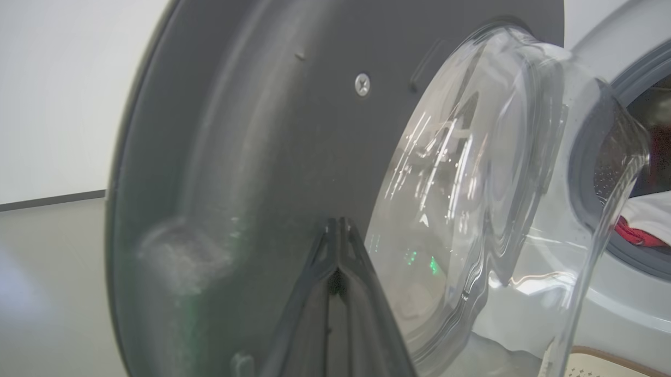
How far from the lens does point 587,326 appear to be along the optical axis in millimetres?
421

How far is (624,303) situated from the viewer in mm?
385

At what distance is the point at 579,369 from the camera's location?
1.431ft

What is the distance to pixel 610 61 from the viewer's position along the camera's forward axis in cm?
30.7

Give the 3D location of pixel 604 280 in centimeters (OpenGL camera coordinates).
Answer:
(43.3, -14.7, -39.5)

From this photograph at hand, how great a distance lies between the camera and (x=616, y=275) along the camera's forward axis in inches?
15.05

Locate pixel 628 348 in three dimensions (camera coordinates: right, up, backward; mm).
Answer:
(486, -265, -390)

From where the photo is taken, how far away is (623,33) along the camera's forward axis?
0.290 m

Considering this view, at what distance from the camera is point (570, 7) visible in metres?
0.300

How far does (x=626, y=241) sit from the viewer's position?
37.3 centimetres

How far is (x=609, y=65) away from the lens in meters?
0.309

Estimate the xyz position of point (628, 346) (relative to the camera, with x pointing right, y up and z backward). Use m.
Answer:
(0.484, -0.260, -0.388)
